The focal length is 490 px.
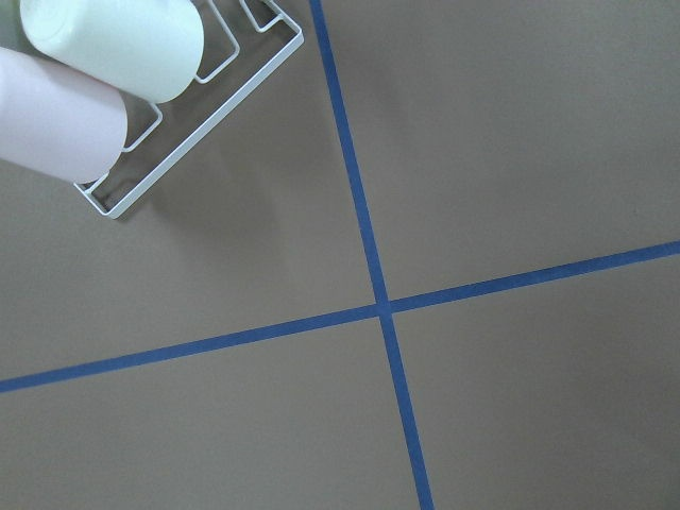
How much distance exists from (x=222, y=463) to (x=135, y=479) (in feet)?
0.24

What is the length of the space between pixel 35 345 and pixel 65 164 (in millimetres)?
181

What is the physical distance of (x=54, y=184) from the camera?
1.407 feet

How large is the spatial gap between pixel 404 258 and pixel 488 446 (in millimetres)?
156

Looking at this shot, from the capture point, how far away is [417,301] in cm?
39.0

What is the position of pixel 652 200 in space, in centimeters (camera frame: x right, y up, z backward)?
(24.3, 4.5, -38.3)

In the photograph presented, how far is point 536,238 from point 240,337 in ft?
0.81

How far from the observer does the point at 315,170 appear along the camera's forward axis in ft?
1.34

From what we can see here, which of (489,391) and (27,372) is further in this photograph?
(27,372)

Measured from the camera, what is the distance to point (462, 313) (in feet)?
1.26

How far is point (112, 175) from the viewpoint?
422 millimetres

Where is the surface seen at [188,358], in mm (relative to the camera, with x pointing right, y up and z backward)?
(-123, -82, -400)

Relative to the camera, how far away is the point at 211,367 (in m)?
0.40

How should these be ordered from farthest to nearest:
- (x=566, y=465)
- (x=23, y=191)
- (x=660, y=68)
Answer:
(x=23, y=191) > (x=660, y=68) > (x=566, y=465)

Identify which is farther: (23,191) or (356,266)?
(23,191)

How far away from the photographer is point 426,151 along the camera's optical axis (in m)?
0.40

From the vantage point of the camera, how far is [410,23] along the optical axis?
418 millimetres

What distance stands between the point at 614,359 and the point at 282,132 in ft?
1.04

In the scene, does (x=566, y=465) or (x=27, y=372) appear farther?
(x=27, y=372)

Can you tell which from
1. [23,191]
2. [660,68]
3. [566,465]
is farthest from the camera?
[23,191]

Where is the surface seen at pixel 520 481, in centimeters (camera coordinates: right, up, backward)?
(13.4, -16.7, -36.8)

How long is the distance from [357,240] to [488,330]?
124mm

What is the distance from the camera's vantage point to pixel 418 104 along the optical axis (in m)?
0.41
